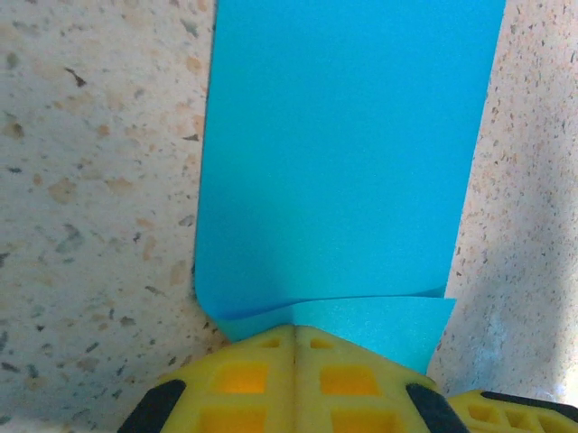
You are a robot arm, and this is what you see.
Report the depth value at the paper near [342, 152]. Report lengths in inches. Just the number.
3.7
Report the depth value at the point at [508, 148]. Report lengths in inches. Just the number.
5.8
Report the depth value at the point at [526, 219]. Report lengths in inches. Just the number.
6.7
Report the depth value at the point at [488, 16]. Report lengths in inches. Just the number.
4.8
Report the depth value at the point at [276, 210]. Report lengths in inches. Just the number.
3.4
Report the depth value at the point at [140, 394]. Report lengths in inches. Just the number.
2.9
